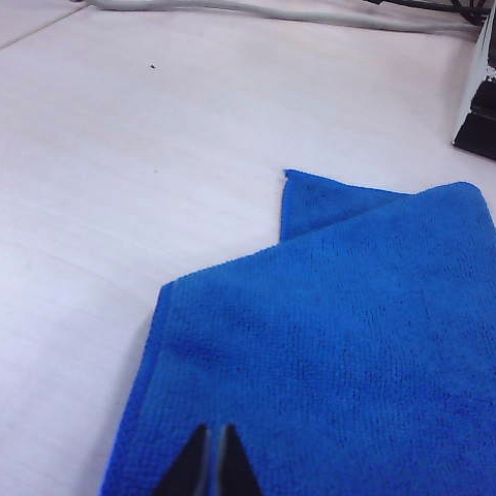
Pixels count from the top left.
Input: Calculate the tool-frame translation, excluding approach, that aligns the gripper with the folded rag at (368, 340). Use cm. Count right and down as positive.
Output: (5.2, 5.2)
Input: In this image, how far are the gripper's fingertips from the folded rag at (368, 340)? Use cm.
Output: 11.1
